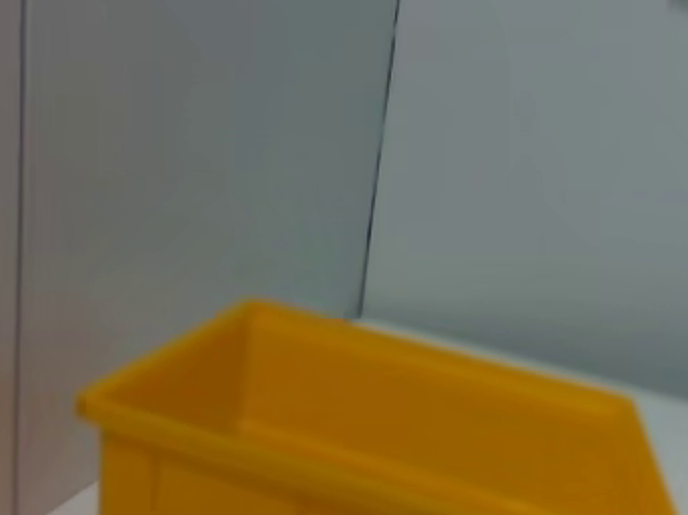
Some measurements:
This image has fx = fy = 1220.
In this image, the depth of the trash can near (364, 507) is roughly 41.7 centimeters.
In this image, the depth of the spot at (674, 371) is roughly 90.4 centimeters.
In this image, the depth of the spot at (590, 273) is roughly 89.9 centimeters.
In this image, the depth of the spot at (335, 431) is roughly 56.1 centimeters.
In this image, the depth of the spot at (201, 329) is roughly 53.1 centimeters.
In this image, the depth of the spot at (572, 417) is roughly 51.6 centimeters.
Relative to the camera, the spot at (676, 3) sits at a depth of 83.9 centimeters.
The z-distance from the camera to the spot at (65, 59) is 53.9 centimeters.
